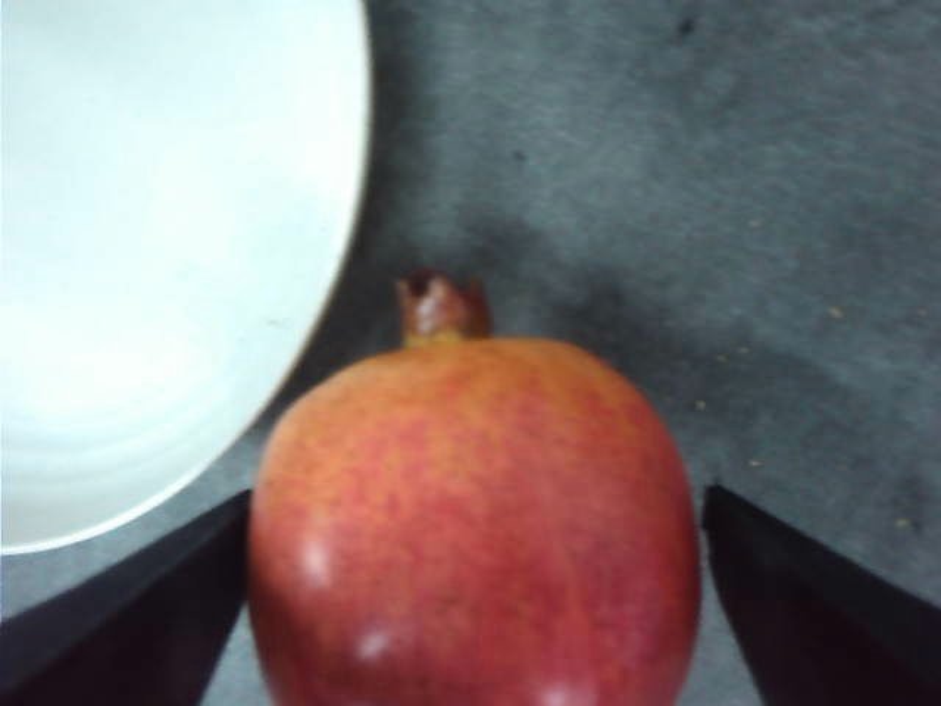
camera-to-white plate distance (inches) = 6.3
